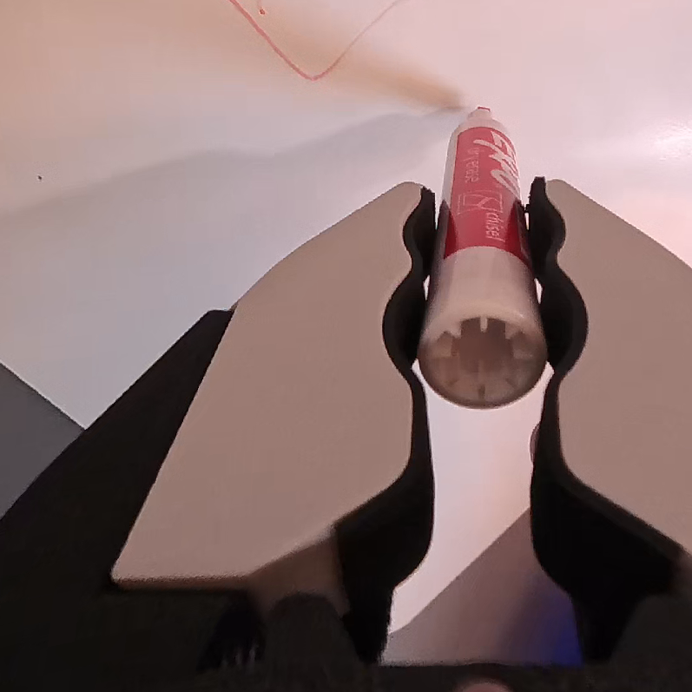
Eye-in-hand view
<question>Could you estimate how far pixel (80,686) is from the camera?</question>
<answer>6.6 cm.</answer>
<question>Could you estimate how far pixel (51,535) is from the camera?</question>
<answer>7.7 cm.</answer>
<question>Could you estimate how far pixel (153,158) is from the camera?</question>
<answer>20.8 cm.</answer>
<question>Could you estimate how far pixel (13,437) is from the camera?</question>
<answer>23.6 cm.</answer>
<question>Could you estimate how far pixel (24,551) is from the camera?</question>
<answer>7.6 cm.</answer>
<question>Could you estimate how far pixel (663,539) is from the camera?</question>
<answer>6.5 cm.</answer>
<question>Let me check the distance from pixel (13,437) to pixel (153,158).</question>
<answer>9.2 cm.</answer>
